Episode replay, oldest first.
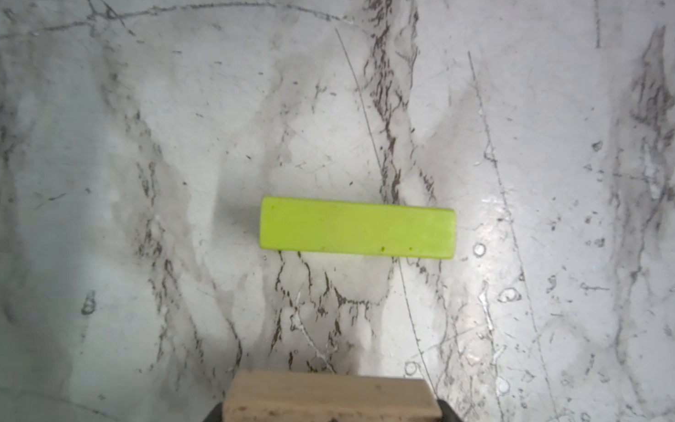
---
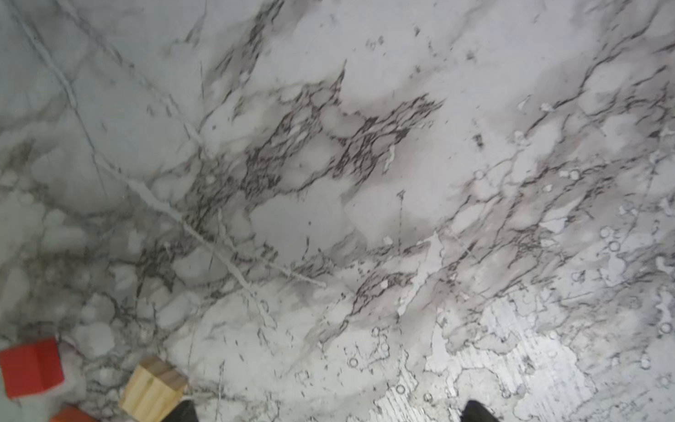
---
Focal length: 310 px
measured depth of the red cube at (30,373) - 18.4 cm.
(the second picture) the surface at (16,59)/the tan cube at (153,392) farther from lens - The surface at (16,59).
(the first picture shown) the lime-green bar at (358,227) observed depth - 9.3 cm.
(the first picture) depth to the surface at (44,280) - 10.8 cm.
